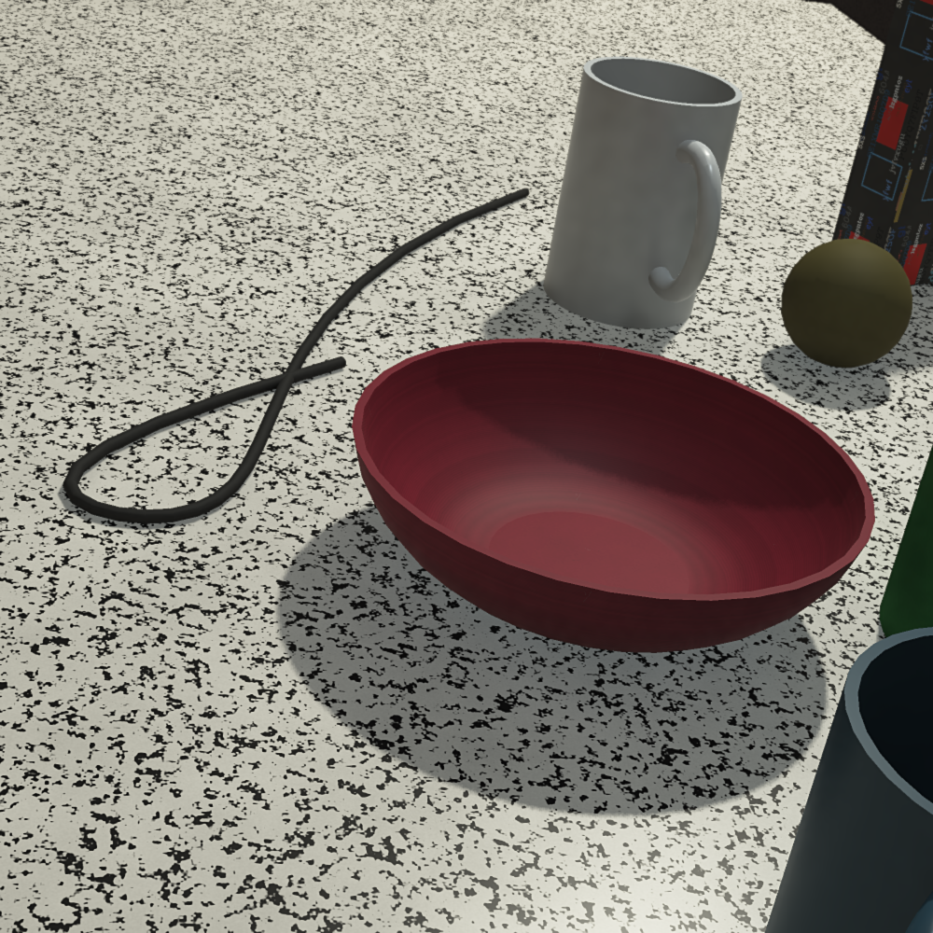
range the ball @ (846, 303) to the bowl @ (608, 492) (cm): 17.5
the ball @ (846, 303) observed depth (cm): 69.3
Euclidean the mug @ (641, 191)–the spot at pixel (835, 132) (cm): 42.3
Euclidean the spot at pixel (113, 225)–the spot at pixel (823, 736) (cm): 42.2
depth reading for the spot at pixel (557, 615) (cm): 46.0
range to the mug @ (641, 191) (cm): 70.3
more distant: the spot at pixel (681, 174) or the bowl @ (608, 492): spot at pixel (681, 174)
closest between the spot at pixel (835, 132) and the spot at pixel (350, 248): spot at pixel (350, 248)
